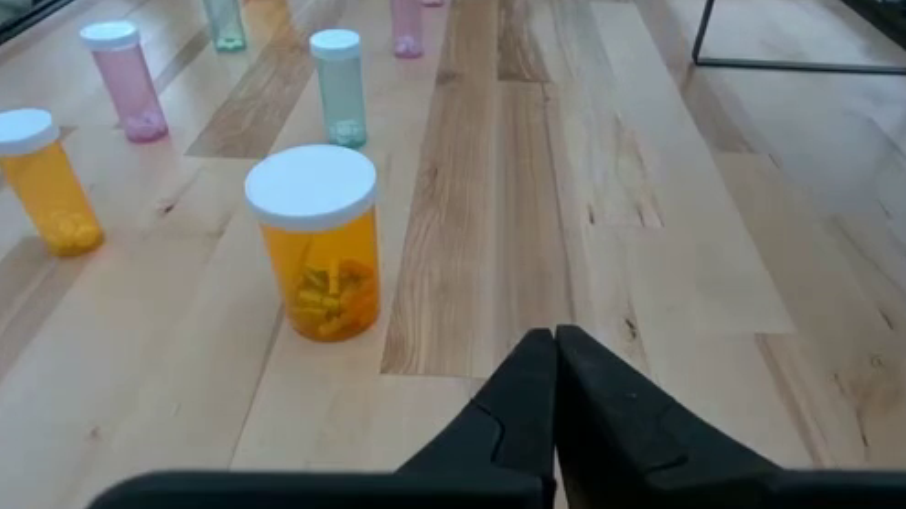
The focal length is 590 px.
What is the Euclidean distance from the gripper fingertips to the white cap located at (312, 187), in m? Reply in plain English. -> The fingertips are 0.128 m from the white cap located at (312, 187).
